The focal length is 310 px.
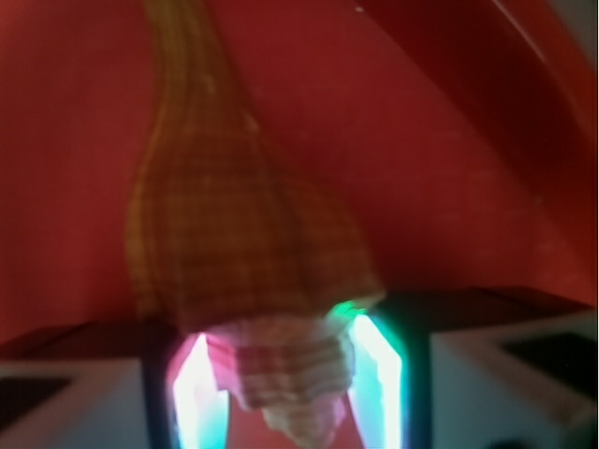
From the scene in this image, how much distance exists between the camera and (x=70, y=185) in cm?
7.3
